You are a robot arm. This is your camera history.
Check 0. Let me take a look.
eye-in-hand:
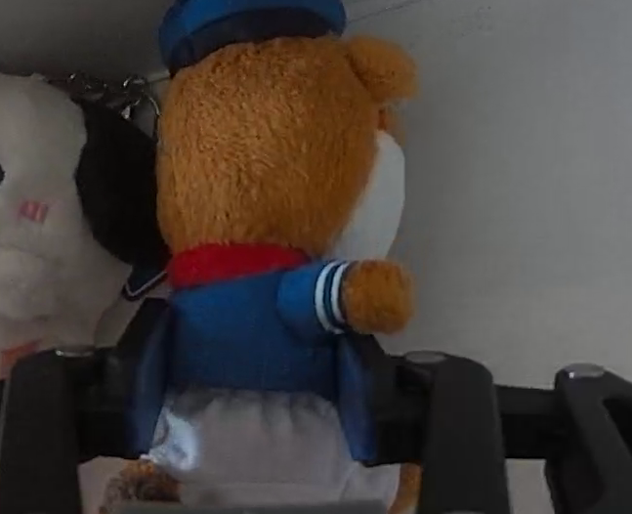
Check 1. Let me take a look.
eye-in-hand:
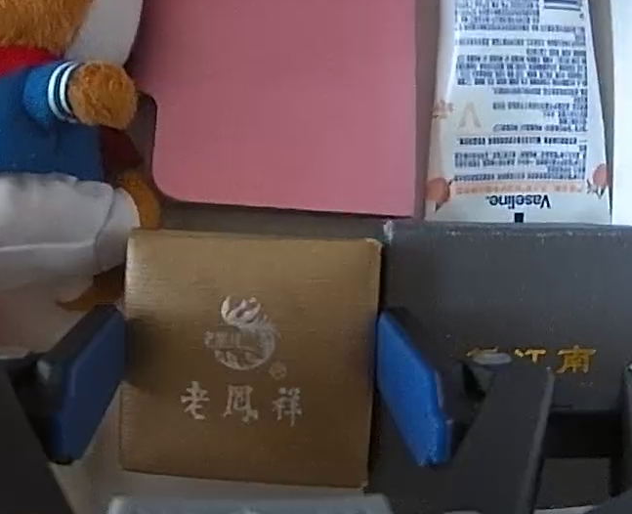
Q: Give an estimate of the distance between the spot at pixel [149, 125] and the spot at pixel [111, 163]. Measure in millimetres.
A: 22
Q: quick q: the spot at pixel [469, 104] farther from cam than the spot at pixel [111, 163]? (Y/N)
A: Y
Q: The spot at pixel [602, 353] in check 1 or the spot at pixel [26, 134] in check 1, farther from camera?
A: spot at pixel [602, 353] in check 1
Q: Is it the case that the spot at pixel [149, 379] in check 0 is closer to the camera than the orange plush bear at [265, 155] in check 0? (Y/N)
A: Y
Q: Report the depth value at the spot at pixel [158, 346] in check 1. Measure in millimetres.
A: 136
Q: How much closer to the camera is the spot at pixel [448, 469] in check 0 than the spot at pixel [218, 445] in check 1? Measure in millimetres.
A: 63
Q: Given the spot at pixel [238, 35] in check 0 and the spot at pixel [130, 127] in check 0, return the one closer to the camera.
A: spot at pixel [238, 35] in check 0
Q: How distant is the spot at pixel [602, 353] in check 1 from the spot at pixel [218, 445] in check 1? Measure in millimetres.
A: 109
